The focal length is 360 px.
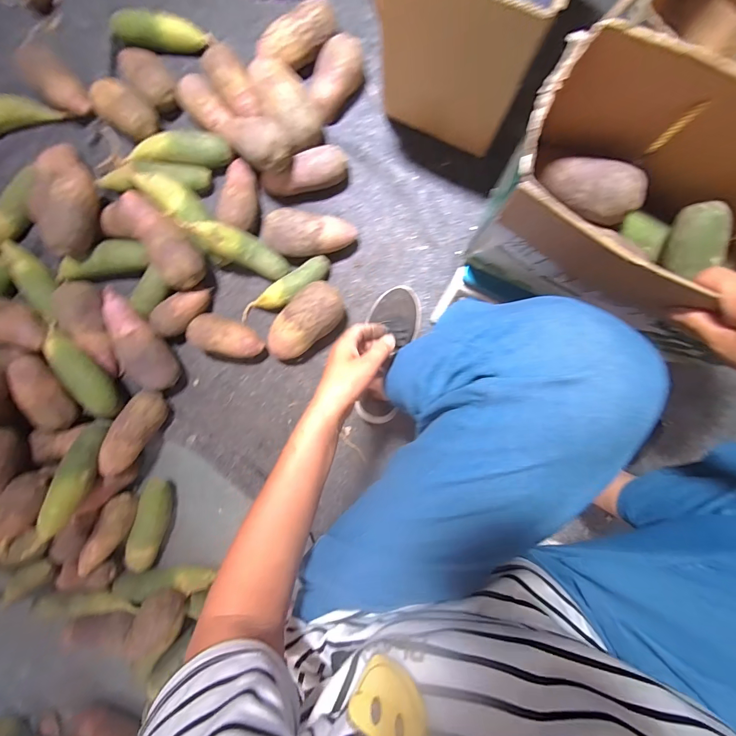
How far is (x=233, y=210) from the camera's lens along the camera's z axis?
63.9cm

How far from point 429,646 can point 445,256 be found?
23.33 inches

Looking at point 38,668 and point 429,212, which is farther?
point 38,668

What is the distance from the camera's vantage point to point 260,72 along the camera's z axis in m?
0.61

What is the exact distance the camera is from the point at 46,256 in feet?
2.38

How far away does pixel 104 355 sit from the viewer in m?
0.70

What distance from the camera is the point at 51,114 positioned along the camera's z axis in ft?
2.34

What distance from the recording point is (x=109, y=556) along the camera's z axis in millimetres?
711

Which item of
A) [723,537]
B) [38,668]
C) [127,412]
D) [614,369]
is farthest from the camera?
[38,668]

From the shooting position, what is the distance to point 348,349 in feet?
1.32

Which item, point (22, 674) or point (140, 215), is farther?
point (22, 674)

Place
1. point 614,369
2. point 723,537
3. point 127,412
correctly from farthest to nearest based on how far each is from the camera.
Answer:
point 127,412
point 723,537
point 614,369

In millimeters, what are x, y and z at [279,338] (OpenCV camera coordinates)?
(-156, -52, 640)

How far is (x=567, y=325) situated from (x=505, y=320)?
0.05m

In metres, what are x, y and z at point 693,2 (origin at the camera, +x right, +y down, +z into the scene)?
(0.550, -0.617, 0.613)

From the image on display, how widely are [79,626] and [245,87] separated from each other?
108.7 cm

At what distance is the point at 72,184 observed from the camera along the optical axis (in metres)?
0.62

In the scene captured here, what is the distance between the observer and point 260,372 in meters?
0.71

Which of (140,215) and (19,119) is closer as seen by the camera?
(140,215)

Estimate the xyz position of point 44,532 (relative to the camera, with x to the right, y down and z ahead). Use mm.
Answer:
(-545, 278, 613)

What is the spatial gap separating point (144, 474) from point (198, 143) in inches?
25.56

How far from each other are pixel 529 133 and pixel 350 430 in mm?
542

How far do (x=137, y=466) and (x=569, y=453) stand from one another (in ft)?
2.57
